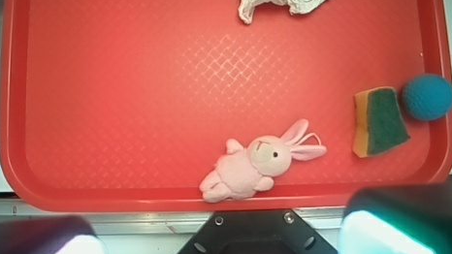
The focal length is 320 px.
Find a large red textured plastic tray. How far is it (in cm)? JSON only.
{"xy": [107, 30], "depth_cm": 29.4}
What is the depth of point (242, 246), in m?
0.255
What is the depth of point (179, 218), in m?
0.283
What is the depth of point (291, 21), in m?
0.297
